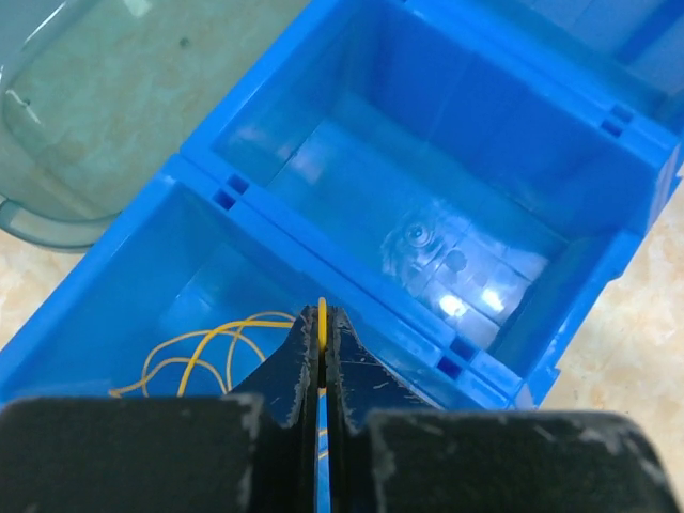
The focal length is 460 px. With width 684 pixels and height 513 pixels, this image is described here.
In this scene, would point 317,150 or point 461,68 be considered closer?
point 461,68

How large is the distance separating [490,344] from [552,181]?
11.8 centimetres

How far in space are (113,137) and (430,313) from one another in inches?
11.08

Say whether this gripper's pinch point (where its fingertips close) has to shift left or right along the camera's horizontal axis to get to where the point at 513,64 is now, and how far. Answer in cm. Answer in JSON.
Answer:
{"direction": "right", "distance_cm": 9.8}

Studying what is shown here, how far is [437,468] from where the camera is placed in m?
0.03

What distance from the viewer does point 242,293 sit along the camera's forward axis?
0.33m

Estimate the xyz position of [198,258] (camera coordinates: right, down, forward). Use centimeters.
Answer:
(-9.9, 0.1, 31.2)

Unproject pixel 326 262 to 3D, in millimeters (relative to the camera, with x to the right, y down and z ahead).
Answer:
(-8, 3, 223)

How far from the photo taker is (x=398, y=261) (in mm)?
337

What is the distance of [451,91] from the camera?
0.954 ft

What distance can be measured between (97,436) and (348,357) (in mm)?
70

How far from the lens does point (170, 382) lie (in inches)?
12.26

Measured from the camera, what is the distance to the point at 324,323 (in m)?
0.12

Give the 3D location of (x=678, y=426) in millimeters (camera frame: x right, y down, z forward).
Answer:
(231, 117, 324)

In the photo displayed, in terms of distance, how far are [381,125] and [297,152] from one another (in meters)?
0.07

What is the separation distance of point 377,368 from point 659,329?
1.085 feet

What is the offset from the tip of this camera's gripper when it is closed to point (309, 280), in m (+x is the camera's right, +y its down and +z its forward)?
(-0.010, -0.007, 0.080)

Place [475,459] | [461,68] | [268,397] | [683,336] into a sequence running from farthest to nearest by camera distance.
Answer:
[683,336] → [461,68] → [268,397] → [475,459]

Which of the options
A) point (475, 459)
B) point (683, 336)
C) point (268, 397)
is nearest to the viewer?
point (475, 459)

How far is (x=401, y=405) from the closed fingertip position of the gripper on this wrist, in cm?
7.6

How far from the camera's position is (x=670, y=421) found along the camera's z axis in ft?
1.06

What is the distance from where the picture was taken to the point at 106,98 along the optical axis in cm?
35.7

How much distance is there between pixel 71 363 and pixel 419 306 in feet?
0.62

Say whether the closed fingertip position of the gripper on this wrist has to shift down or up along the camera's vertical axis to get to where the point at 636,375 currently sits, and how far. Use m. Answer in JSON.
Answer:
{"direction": "down", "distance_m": 0.064}

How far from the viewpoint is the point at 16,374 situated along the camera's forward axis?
0.21 metres

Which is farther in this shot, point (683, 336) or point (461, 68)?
point (683, 336)

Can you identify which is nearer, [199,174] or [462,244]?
[199,174]
